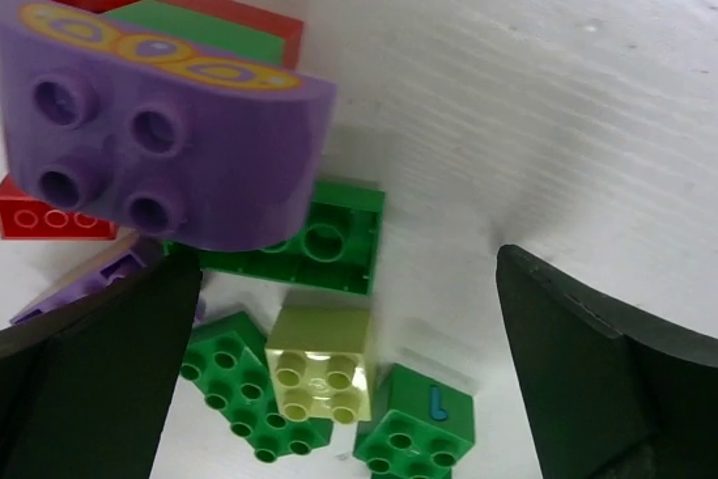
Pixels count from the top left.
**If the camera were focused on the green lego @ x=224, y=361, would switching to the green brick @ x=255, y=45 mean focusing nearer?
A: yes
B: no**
A

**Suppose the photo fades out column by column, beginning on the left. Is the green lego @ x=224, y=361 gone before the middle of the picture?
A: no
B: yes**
B

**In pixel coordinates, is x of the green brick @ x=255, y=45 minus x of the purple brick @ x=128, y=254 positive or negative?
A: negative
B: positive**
B

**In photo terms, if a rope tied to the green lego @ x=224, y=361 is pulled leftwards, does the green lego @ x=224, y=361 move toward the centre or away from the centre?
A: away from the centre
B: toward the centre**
A

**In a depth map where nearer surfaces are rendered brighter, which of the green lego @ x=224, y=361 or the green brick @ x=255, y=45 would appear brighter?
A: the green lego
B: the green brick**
B

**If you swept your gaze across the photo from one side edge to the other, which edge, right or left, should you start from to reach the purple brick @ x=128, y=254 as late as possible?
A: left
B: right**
B

